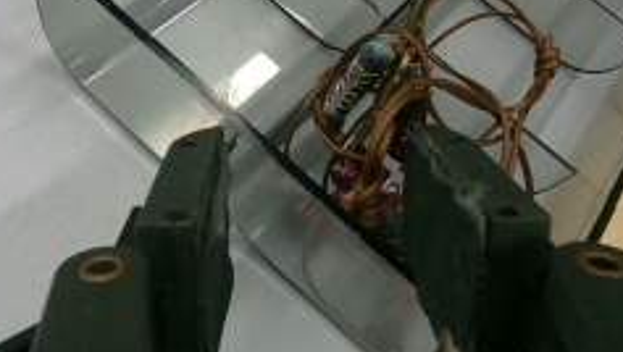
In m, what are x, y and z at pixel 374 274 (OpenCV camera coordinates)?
(0.011, 0.017, 0.101)

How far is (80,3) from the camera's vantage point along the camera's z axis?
10.5cm

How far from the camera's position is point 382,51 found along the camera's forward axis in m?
0.103

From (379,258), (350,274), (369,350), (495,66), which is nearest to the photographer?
(379,258)

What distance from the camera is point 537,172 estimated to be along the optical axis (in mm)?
142

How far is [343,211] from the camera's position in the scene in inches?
3.80

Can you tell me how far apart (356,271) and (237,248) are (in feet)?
0.128

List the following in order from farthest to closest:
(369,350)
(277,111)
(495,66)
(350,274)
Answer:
(495,66) > (277,111) > (369,350) > (350,274)

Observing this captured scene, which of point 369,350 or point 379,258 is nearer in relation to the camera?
point 379,258

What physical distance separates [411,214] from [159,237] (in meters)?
0.041

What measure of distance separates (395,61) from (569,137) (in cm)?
10.0

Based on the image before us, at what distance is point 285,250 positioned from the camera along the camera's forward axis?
0.404ft

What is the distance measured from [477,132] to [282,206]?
0.089 meters

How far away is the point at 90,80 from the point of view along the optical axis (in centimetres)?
13.2

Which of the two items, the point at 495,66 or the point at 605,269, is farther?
the point at 495,66

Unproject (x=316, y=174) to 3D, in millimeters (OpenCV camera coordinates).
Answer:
(1, -1, 148)

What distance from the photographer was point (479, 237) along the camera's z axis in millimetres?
68

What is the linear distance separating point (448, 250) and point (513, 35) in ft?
0.441

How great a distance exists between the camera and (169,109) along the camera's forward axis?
0.367 ft

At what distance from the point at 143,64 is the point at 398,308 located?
6.5 cm

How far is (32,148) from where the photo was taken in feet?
0.433

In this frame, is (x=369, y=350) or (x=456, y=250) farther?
(x=369, y=350)

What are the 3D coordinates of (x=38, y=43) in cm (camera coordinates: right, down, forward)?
(-7.2, -3.5, 14.3)
